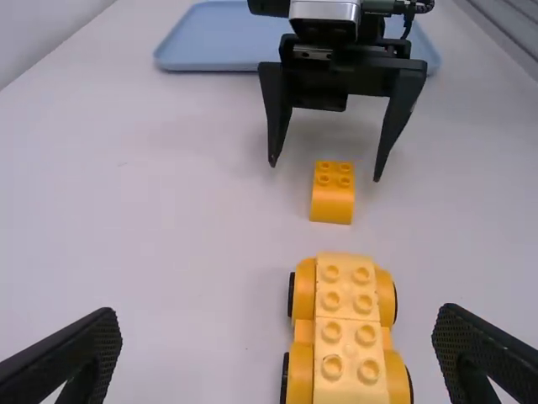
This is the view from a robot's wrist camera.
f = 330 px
The distance from the camera to the block comes out to 24.5 centimeters.
In reality, the block is 3.2 centimeters wide.
